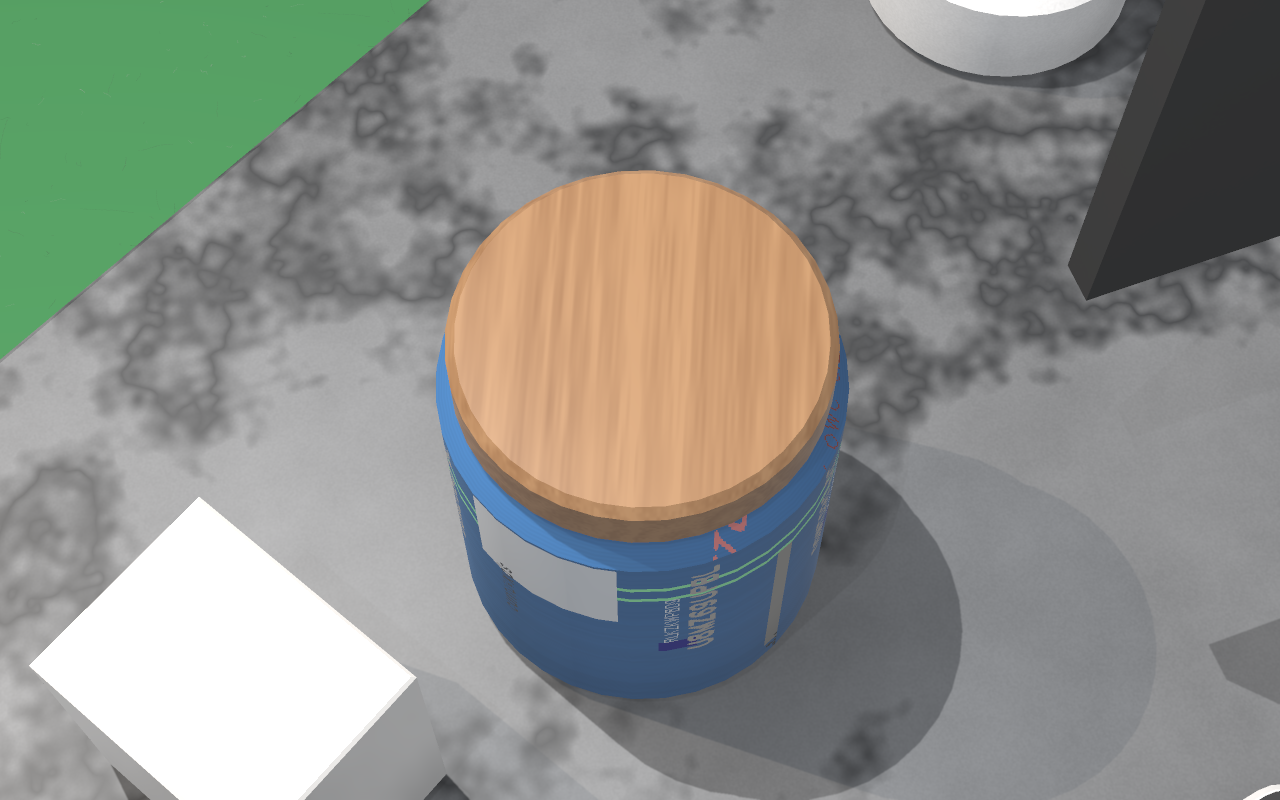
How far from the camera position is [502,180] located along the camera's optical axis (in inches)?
21.79

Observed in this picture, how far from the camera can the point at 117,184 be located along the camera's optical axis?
4.270ft

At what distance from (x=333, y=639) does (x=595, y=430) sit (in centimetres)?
7.1

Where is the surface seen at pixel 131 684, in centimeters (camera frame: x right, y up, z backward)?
(-10.2, -5.7, -41.7)

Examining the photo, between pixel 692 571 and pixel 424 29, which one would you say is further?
pixel 424 29

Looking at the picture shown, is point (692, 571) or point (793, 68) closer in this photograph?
point (692, 571)

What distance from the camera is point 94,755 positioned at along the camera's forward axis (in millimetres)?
485

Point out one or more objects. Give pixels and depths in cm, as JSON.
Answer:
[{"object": "jar", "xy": [642, 429], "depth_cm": 40.2}]

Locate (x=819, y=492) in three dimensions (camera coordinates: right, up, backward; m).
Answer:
(0.037, -0.019, -0.427)

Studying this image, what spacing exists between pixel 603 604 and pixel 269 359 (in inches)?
5.63

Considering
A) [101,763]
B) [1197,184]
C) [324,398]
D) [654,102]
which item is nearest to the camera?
[1197,184]

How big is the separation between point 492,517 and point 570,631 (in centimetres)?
4.5

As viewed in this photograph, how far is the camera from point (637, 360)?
0.41m

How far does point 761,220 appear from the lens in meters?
0.42

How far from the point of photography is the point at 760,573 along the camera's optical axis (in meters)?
0.43

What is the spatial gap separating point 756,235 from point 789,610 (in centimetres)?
10.1

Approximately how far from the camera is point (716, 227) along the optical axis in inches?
16.62

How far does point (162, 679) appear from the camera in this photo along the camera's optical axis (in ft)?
1.37
